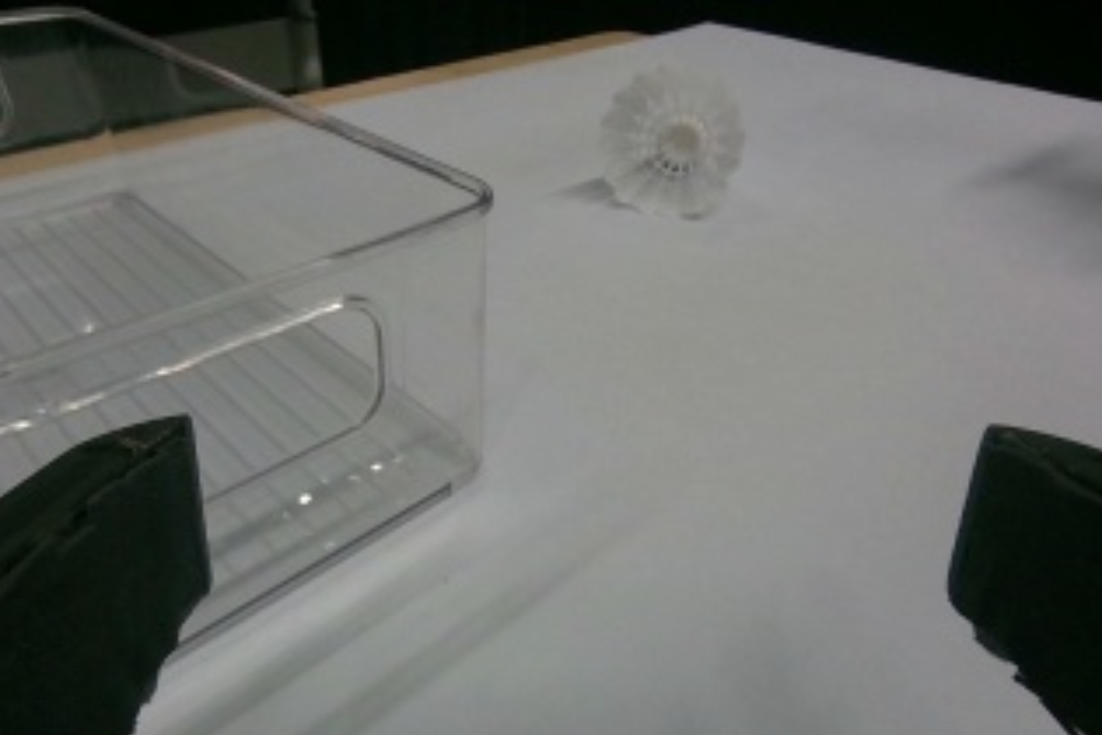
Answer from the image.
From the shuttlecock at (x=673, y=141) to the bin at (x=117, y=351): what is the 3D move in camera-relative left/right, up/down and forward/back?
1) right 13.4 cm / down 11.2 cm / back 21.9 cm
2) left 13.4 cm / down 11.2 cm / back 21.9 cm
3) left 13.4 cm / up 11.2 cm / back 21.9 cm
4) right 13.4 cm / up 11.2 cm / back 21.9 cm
2
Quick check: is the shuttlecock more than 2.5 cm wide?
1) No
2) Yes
2
